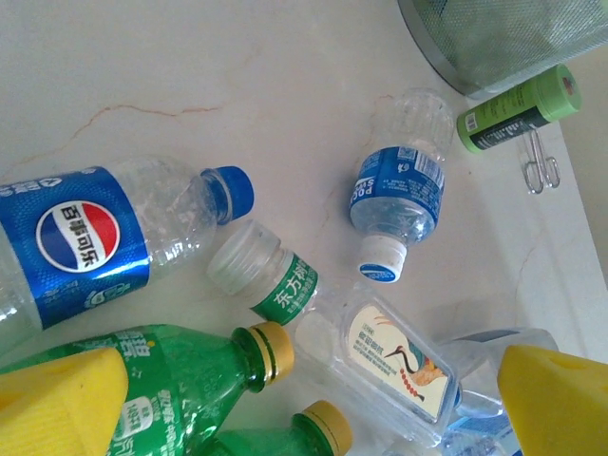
Q: Considering only the image's vertical axis, to reach the Pepsi-label bottle at (86, 238), which way does the dark green-topped tube need to move?
A: Down
Q: Tell me whether the dark green-topped tube has to head closer to the camera or farther from the camera to reach the Pepsi-label bottle at (86, 238).
A: Closer
Q: Is the end effector's horizontal position to the left of the dark green-topped tube? Yes or no?
A: Yes
Q: To end up at the dark green-topped tube, should the yellow-capped green bottle at (190, 370) be nudged left or right?
A: Right
Q: If the robot's other arm moved the Pepsi-label bottle at (86, 238) into line with this gripper, toward which side of the image would it move it?
A: Right
Q: Answer up or down. In the frame, which way is the Pepsi-label bottle at (86, 238) from the yellow-capped green bottle at (190, 370)?
A: Up
